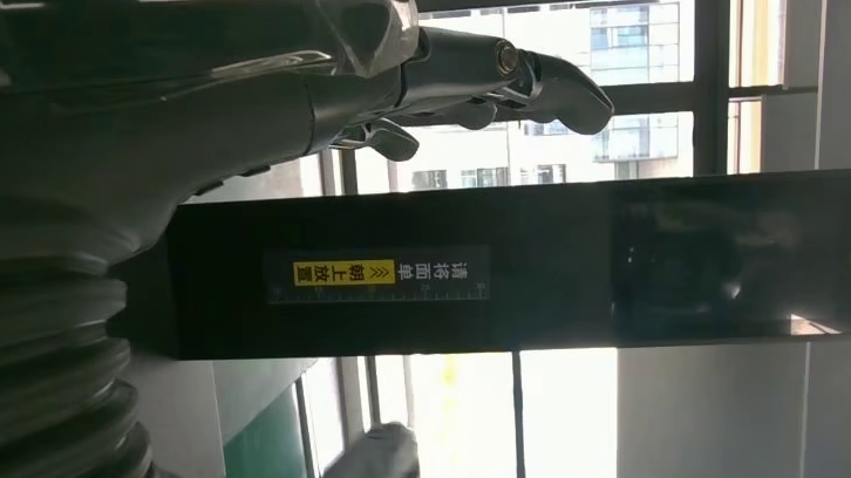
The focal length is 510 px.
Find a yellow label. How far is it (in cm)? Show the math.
Position in the image: (358, 272)
Opposite edges: (293, 274), (394, 271)
Size in pixels = √((394 − 293)² + (274 − 271)²) = 101 px
Actual size ≈ 9.3 cm
Distance from the camera = focal length × actual size / size in pixels = 510 × 9.3 / 101 = 47.0 cm
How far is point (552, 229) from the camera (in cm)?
44.1
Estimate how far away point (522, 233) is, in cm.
44.4
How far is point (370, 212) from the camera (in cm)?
45.2
